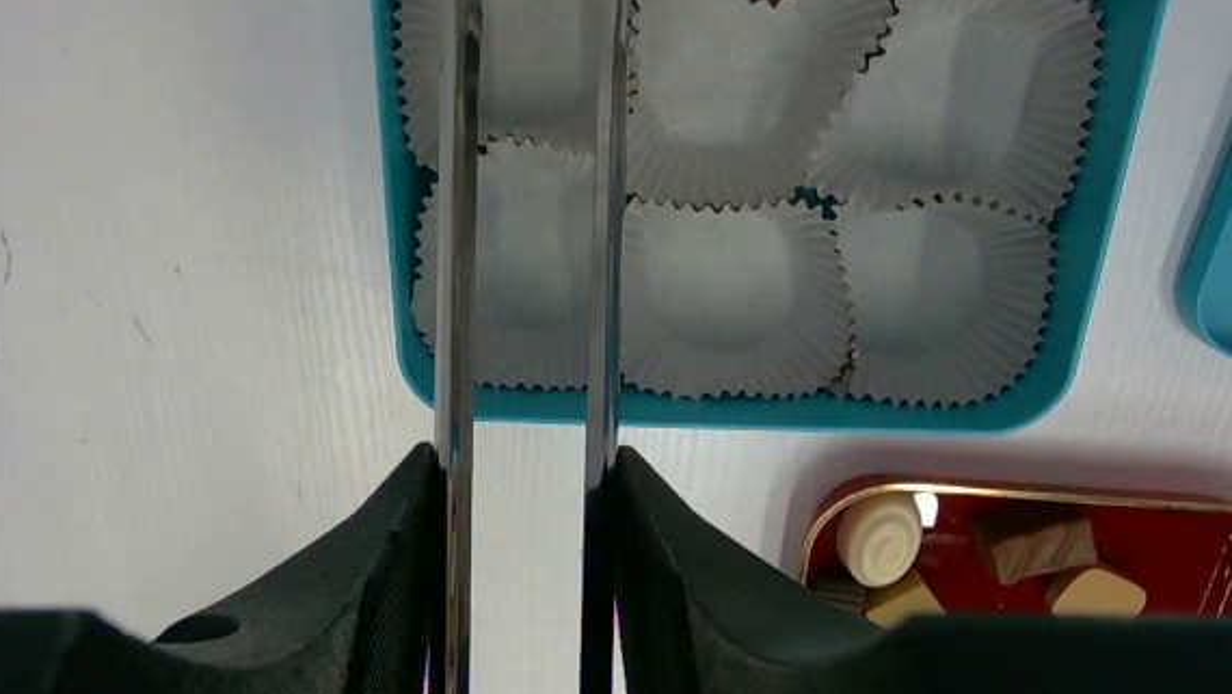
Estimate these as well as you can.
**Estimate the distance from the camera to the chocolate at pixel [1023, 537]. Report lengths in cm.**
28.4 cm.

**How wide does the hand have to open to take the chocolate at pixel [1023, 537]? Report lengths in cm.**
2.4 cm.

